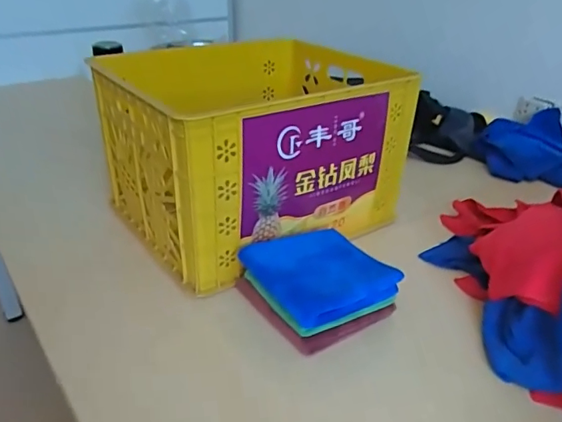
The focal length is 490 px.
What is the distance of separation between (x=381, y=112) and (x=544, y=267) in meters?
0.366

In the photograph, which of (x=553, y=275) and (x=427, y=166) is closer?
(x=553, y=275)

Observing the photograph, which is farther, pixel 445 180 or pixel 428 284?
pixel 445 180

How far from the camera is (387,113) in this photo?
872 millimetres

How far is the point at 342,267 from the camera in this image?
717 mm

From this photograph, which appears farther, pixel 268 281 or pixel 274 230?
pixel 274 230

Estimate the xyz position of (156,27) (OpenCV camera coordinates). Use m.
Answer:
(-0.620, -0.909, 2.425)

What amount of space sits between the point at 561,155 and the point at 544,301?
809mm

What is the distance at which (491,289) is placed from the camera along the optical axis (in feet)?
2.381

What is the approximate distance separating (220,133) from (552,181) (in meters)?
1.006

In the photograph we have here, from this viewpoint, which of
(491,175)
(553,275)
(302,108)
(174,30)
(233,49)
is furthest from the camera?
(174,30)

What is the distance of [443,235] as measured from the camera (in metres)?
1.060

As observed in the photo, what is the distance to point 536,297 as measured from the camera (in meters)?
0.646

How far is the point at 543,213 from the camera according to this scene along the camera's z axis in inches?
29.57

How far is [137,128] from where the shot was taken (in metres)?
0.782

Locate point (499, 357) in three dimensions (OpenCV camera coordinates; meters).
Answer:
(0.294, 0.197, 0.661)

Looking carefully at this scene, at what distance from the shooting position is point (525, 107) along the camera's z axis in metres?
1.430

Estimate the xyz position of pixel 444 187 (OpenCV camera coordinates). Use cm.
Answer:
(43.3, -6.2, 130.0)

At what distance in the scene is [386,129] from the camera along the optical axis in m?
0.889

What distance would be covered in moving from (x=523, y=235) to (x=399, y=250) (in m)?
0.348

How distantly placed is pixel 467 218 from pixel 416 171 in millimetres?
309

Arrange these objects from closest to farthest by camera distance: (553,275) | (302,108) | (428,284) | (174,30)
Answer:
(553,275) → (302,108) → (428,284) → (174,30)

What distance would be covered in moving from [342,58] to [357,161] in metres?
0.306
